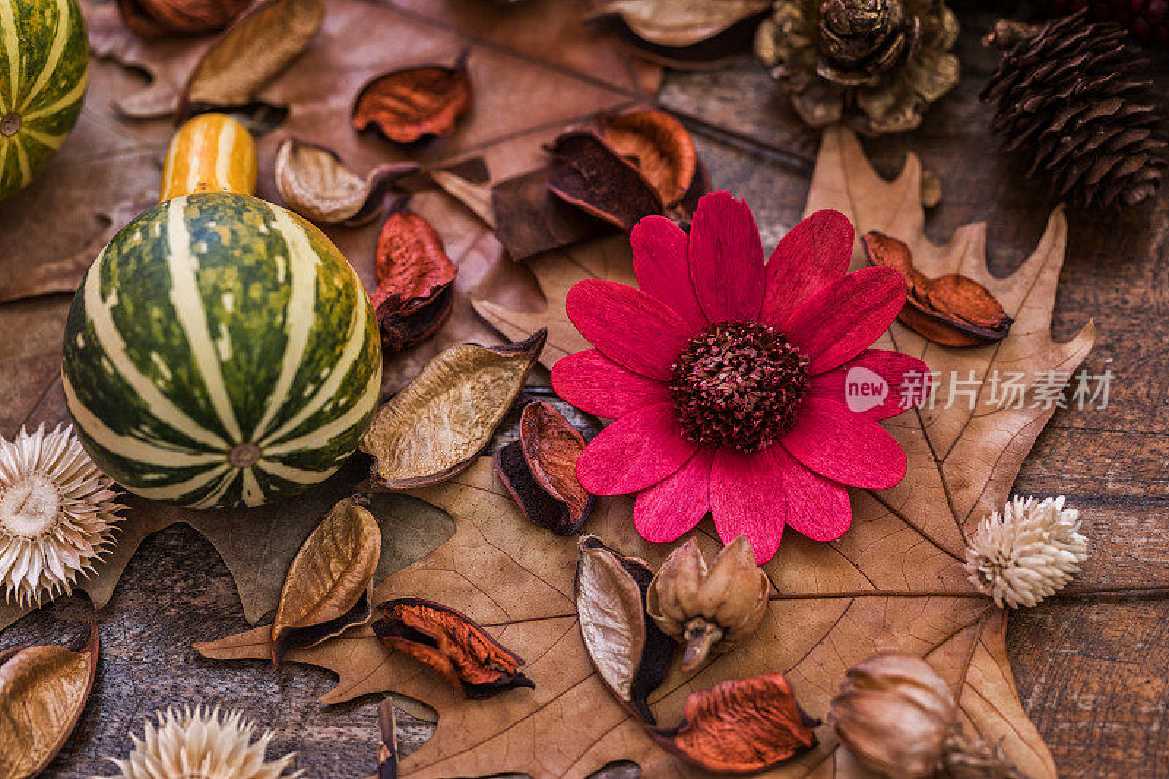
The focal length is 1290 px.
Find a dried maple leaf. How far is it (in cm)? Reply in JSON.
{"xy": [807, 575], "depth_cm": 30.1}
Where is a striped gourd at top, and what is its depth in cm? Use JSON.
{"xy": [221, 354], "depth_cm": 27.2}
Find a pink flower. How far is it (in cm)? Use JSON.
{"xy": [740, 379], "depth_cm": 30.4}
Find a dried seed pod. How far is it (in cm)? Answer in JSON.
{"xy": [447, 414], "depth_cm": 31.9}
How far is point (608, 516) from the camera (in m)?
0.31
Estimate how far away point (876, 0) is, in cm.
32.9
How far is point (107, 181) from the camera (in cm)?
36.6
